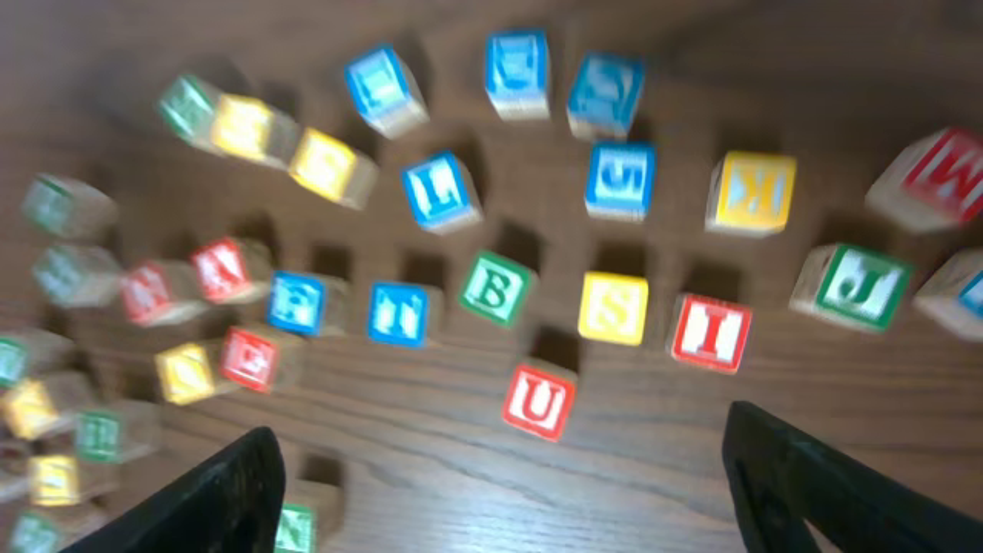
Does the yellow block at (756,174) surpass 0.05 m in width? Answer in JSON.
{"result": false}
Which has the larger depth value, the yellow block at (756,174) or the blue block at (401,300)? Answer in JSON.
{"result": "blue block"}
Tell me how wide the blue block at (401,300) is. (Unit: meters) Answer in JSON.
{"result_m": 0.033}
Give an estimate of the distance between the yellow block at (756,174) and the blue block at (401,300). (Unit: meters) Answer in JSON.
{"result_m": 0.182}
